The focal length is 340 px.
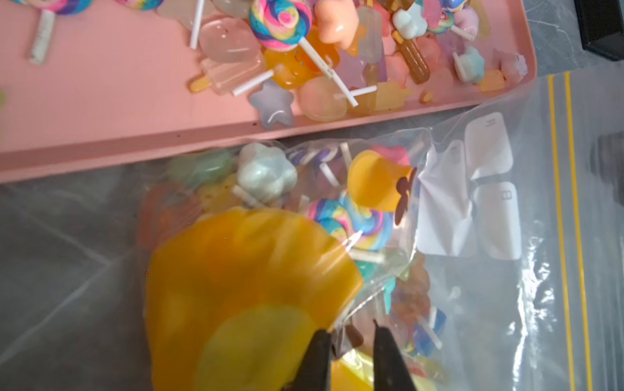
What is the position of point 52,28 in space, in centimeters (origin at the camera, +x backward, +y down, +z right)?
(-11.9, -5.3, -8.5)

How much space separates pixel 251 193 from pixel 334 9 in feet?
0.268

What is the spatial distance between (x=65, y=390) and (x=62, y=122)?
3.09 inches

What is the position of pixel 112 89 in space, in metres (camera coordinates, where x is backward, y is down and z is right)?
(-0.127, -0.036, -0.070)

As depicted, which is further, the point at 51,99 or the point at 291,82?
the point at 291,82

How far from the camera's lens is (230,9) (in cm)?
13.8

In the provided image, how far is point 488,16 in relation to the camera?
0.794 ft

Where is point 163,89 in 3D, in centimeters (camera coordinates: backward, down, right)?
(-13.4, -3.9, -5.6)

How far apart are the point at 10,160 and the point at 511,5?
1.072 feet

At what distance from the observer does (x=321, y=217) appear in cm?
12.7

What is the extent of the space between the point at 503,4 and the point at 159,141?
0.284 metres

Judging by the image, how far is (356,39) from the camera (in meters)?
0.160

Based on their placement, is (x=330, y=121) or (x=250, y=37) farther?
(x=330, y=121)

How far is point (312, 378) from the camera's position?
0.261 ft

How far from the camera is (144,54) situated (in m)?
0.131

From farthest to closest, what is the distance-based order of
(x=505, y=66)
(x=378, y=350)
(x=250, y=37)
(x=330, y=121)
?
1. (x=505, y=66)
2. (x=330, y=121)
3. (x=250, y=37)
4. (x=378, y=350)

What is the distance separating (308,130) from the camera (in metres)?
0.147

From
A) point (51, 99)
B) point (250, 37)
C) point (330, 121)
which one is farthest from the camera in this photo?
point (330, 121)

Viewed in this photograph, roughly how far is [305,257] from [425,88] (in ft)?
0.462

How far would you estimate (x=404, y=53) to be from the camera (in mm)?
191

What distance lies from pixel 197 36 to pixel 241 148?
0.150 feet

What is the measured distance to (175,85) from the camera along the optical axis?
5.34 inches

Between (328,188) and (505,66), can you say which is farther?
(505,66)
